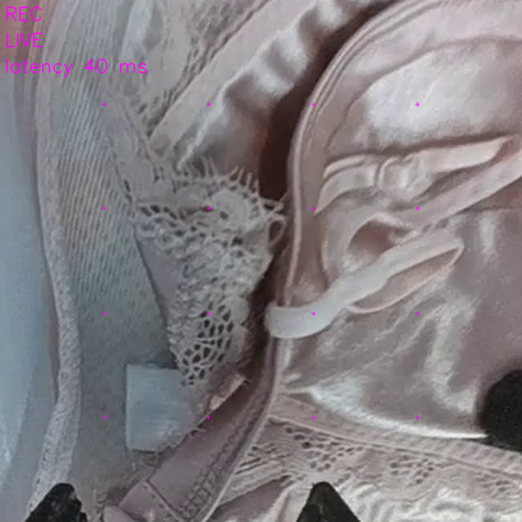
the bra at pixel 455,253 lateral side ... right
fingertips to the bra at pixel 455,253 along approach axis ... 57 millimeters
